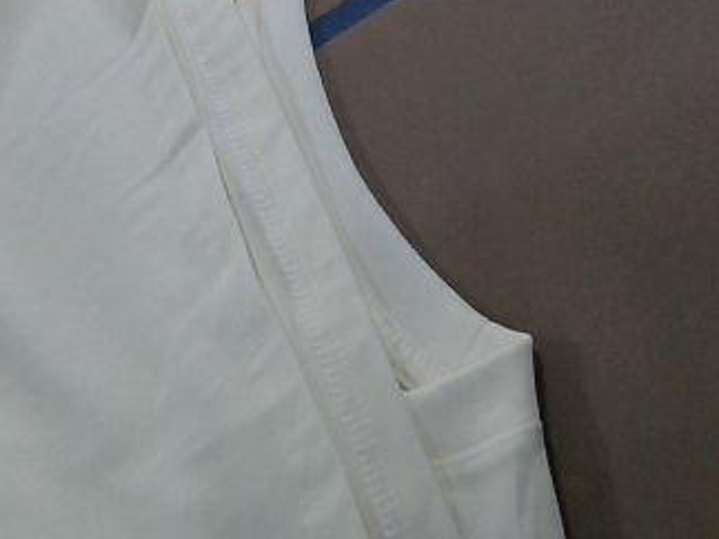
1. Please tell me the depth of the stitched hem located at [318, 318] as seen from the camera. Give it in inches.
It's 11.8 inches away.
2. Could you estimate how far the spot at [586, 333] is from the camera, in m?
The camera is 0.265 meters from the spot at [586, 333].
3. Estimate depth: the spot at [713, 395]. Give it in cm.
Around 24.6 centimeters.
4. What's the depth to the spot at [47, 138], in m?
0.382 meters or so.
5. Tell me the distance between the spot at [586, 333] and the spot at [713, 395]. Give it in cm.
Around 3.5 centimeters, point to point.
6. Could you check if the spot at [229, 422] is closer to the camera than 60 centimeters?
Yep.
